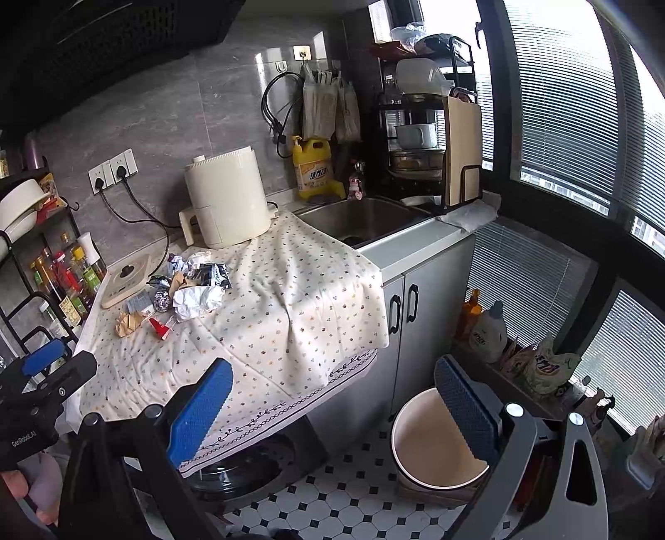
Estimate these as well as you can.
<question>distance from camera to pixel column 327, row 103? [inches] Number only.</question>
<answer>28.7</answer>
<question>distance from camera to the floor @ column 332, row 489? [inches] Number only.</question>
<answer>32.9</answer>
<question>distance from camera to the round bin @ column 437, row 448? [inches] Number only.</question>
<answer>20.8</answer>
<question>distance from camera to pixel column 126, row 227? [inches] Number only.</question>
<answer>24.9</answer>
